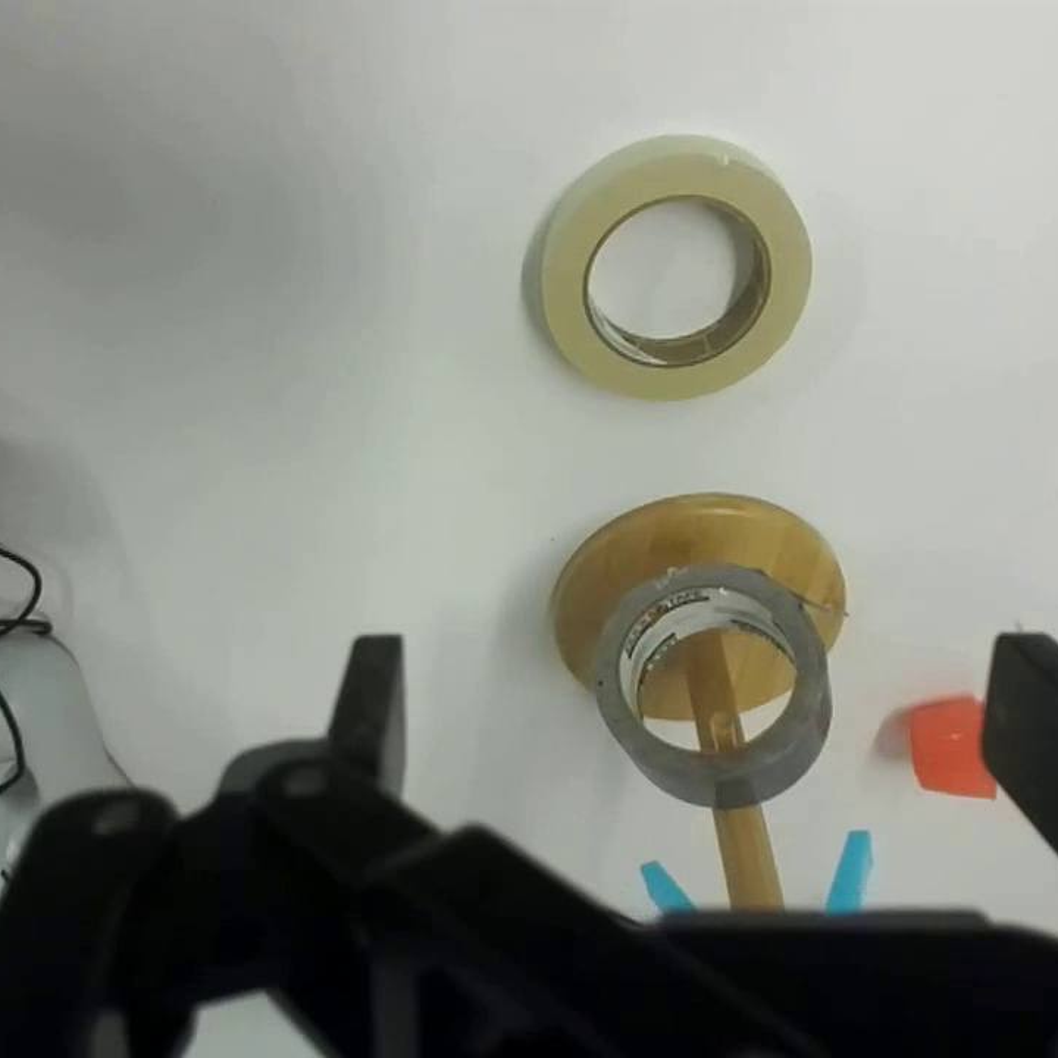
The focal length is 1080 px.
- Suppose the gray tape gets flicked horizontally so it crosses the whole picture before leaving. Does it go right or left?
= left
- For a person standing where the camera is and facing the same way, which hand, left or right, is farther from the gray tape?
= left
